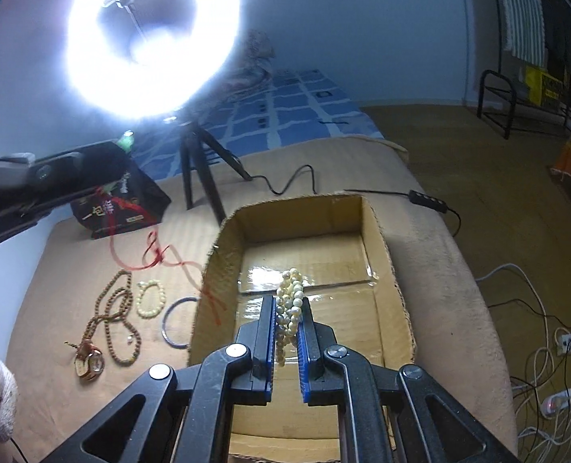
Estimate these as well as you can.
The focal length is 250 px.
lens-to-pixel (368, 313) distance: 24cm
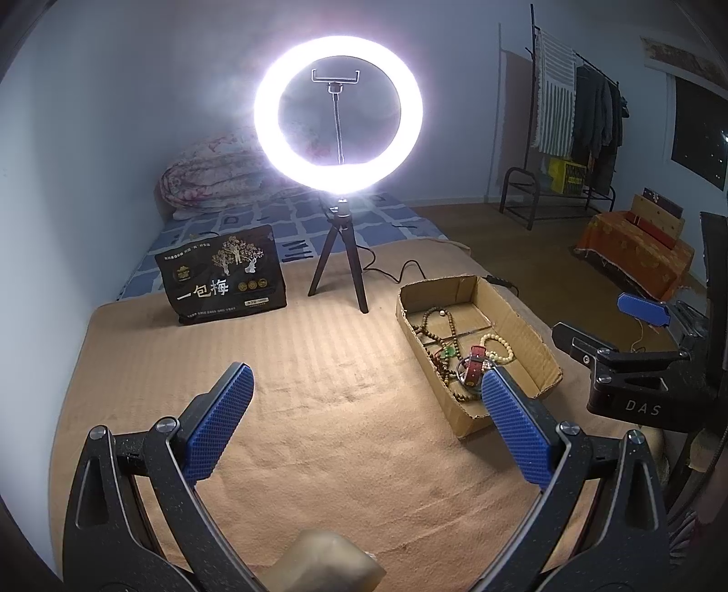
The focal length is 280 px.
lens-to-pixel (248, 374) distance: 11cm
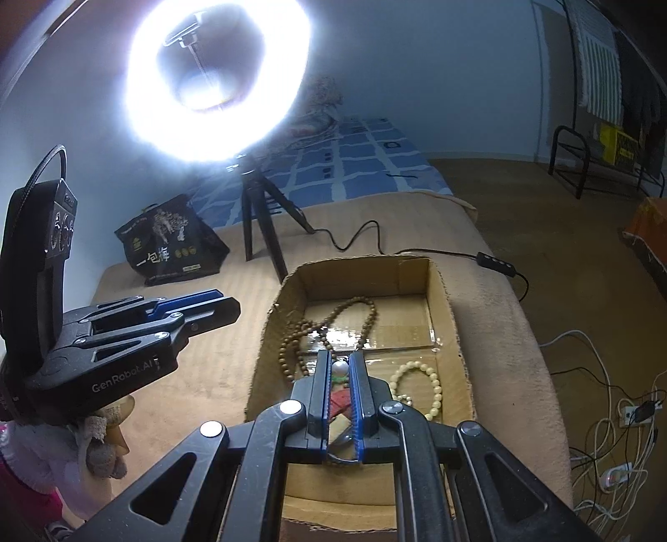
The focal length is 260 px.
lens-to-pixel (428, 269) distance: 28cm
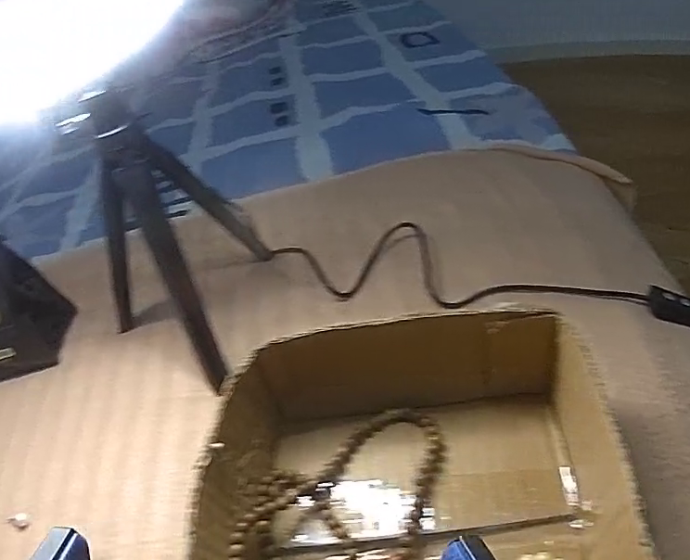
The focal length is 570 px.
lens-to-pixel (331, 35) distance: 98cm
